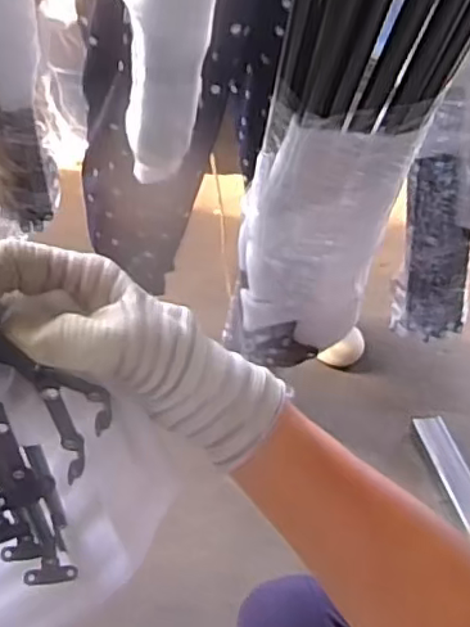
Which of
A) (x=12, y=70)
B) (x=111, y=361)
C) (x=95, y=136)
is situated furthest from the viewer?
(x=95, y=136)

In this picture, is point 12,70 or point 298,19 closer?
point 298,19

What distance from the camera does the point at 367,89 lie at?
30.4 cm

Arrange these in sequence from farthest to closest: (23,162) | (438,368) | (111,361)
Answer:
(438,368)
(23,162)
(111,361)

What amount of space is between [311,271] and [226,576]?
2.455ft

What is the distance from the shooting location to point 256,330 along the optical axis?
0.421 metres

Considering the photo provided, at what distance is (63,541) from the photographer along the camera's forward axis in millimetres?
471

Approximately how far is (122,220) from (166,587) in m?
0.575

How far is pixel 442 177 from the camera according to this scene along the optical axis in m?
0.595

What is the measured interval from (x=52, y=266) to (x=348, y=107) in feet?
0.460

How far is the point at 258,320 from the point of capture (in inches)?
16.34

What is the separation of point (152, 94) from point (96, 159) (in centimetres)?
49.3

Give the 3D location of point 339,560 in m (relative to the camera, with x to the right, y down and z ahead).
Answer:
(0.050, 0.119, 0.340)

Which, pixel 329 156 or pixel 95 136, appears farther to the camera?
pixel 95 136

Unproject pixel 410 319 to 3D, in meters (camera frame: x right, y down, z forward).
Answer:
(0.154, 0.006, 0.652)

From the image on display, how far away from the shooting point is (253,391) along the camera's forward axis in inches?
12.61

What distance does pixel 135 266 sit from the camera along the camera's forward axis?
119.3cm

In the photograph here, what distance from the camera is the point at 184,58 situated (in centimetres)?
61.2

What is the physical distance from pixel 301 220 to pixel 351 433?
1.008m

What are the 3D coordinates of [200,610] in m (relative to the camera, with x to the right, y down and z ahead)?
(-0.049, 0.433, 1.012)

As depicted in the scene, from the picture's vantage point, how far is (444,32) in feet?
0.935

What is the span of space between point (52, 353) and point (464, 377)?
3.936 feet

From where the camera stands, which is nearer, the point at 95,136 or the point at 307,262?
the point at 307,262
